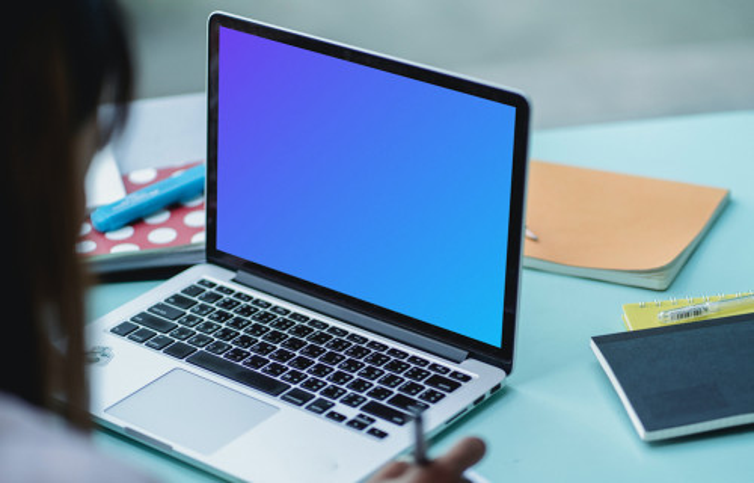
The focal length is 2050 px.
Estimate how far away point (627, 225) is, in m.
1.71
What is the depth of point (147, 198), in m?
1.74
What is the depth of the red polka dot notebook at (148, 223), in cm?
170.3
